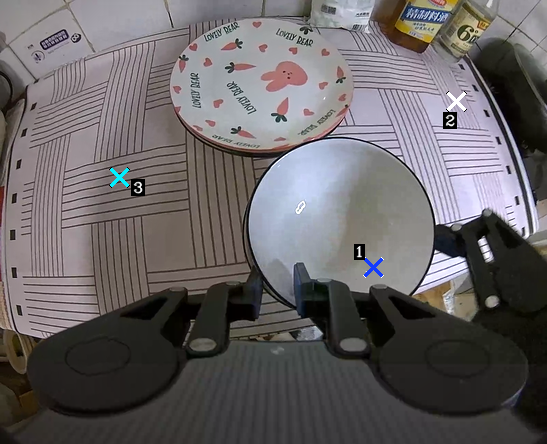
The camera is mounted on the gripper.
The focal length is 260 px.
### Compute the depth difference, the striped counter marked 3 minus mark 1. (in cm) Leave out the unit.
7.7

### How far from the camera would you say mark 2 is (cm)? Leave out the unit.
30.6

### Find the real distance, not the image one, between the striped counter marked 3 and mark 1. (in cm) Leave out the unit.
27.7

